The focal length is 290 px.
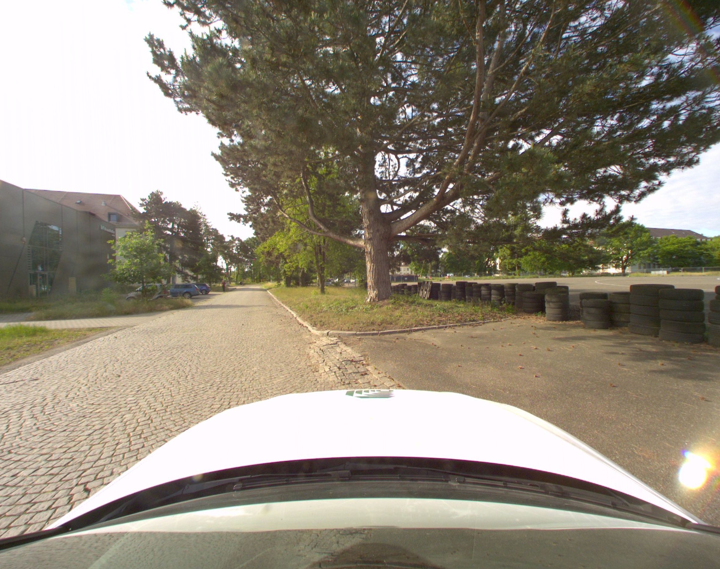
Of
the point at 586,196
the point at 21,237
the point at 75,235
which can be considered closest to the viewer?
the point at 586,196

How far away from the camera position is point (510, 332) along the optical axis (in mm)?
7283

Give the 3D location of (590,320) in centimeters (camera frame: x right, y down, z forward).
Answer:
(611, 93, 769)

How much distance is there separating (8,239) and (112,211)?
36.9 meters

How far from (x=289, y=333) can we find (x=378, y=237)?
5.35 m

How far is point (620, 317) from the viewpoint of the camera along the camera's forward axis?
7443 mm

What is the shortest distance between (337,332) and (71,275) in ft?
134

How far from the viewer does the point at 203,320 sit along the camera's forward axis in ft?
38.3

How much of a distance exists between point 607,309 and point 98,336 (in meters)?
14.2

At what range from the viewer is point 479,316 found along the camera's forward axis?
30.2 ft

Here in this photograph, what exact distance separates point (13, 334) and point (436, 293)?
17.8 meters

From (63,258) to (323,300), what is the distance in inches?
1349

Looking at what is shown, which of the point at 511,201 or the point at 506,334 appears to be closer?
the point at 511,201

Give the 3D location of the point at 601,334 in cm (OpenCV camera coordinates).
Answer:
(561, 115, 673)

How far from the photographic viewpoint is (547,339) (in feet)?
20.8

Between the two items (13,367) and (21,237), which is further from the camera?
(21,237)

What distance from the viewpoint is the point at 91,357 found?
6.19 metres

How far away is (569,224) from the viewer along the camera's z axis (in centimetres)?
1143

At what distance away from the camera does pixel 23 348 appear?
763cm

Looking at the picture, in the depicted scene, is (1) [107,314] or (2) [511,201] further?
(1) [107,314]

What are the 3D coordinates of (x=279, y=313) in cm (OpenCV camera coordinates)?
(-367, 131, 1358)

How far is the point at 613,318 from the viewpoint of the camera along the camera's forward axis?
7.61 meters

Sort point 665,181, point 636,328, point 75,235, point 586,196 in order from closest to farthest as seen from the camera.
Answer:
point 636,328
point 665,181
point 586,196
point 75,235
